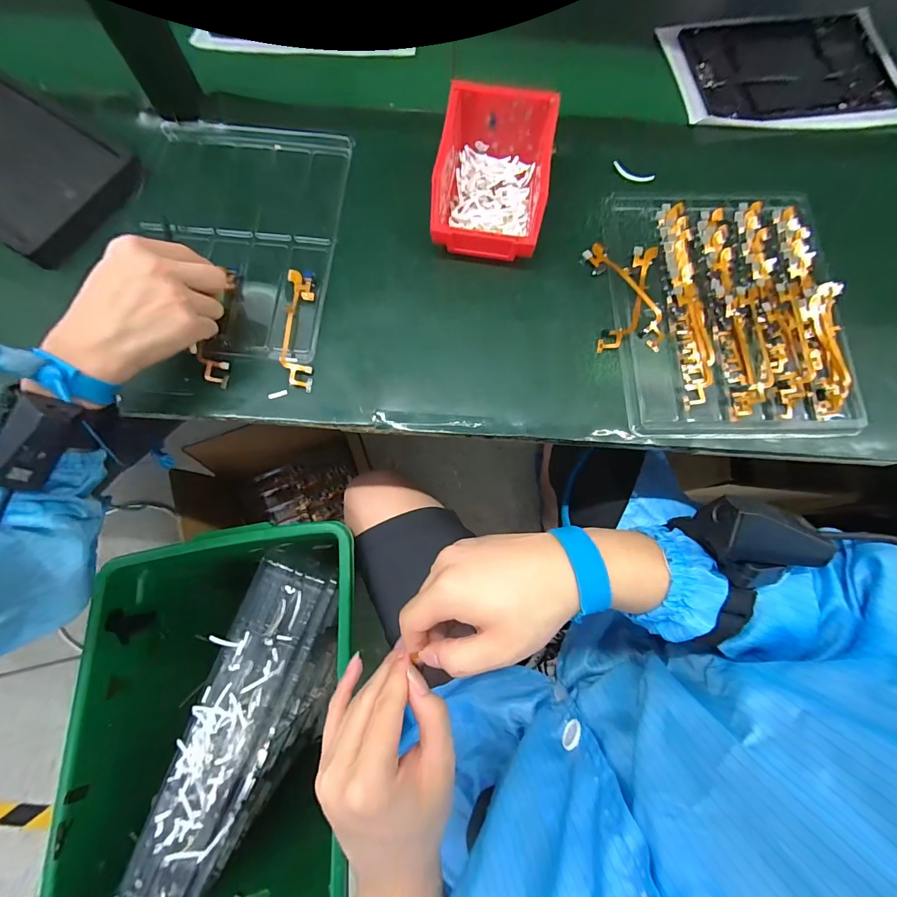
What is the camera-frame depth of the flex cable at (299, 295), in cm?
39.2
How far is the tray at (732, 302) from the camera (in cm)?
40.6
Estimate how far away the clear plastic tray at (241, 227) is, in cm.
43.1
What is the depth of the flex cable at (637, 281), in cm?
40.6
